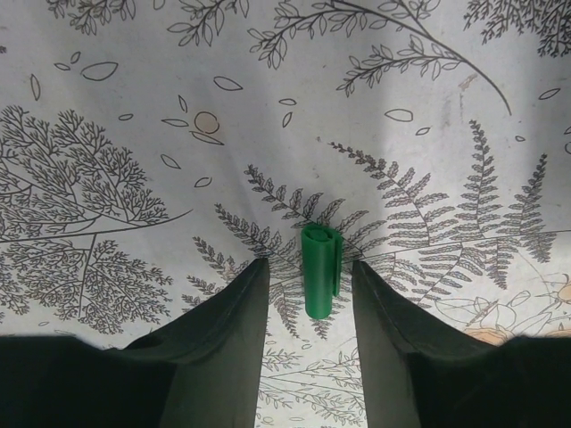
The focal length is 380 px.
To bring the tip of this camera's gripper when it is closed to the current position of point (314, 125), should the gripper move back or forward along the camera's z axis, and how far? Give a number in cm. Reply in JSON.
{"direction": "back", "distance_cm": 3.1}

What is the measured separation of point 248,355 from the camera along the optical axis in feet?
0.326

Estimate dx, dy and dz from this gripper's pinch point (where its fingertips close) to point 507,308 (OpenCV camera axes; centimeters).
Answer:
(8.5, 2.1, 0.9)

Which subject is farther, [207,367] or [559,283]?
[559,283]

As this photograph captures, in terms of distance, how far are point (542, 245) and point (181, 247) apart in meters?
0.138

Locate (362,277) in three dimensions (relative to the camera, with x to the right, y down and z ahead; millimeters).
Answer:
(25, 20, 120)

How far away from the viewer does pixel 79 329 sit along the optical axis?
0.599ft

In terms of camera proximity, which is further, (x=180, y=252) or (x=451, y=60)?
(x=180, y=252)

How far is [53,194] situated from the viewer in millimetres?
139

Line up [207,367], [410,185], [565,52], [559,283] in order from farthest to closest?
[559,283] > [410,185] > [565,52] > [207,367]

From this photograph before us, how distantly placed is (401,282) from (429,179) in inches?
1.88

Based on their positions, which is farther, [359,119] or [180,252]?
[180,252]

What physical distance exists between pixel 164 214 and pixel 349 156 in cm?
6.9

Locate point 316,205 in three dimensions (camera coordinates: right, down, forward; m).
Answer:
(0.011, -0.003, 0.134)

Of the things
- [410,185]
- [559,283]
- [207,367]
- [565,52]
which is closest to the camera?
[207,367]

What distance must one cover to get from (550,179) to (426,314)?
73mm

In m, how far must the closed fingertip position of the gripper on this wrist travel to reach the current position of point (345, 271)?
0.014

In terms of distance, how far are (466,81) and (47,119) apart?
0.413 ft

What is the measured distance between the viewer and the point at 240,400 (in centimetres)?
9.0

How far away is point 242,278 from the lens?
0.120m

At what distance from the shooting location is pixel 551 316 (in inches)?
6.24

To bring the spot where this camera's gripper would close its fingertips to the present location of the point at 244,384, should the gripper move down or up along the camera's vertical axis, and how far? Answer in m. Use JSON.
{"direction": "down", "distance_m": 0.021}

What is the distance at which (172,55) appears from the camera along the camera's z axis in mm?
109

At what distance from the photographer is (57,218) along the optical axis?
0.145 meters

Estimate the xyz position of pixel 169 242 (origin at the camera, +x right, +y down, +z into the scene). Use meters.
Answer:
(-0.044, 0.011, 0.149)

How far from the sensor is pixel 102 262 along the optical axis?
0.157 m

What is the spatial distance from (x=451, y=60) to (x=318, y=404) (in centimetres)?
18.4
